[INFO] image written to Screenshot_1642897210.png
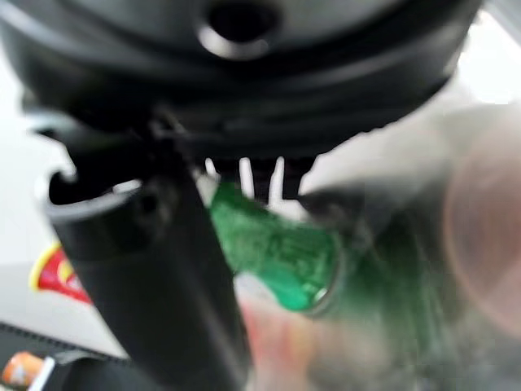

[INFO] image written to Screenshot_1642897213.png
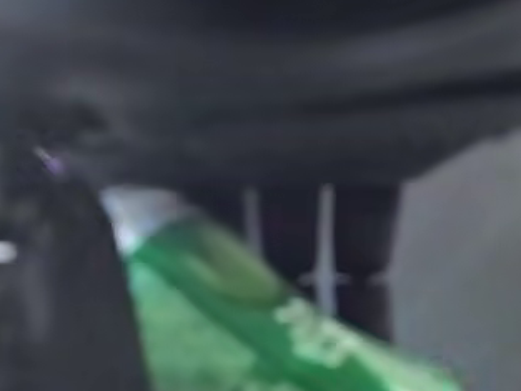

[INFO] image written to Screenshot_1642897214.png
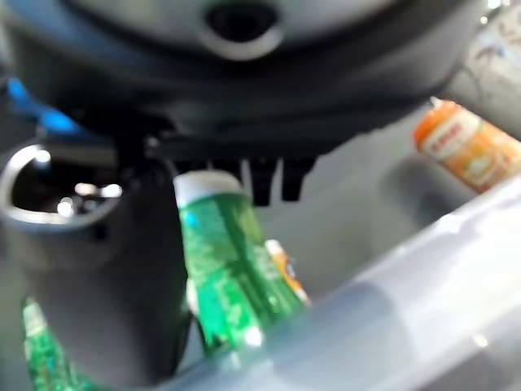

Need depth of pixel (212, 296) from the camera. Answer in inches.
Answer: Maybe 3.5 inches.
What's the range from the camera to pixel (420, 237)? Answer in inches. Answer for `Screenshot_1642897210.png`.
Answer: Close to 5.7 inches.
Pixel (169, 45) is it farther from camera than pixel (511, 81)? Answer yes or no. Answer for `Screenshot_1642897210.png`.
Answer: no
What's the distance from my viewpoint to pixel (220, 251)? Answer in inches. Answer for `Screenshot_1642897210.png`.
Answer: 2.7 inches or so.
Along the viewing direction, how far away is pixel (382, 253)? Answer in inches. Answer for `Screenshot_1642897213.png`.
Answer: About 5.2 inches.
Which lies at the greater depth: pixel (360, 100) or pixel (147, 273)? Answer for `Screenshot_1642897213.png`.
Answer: Pixel (147, 273) is further away.
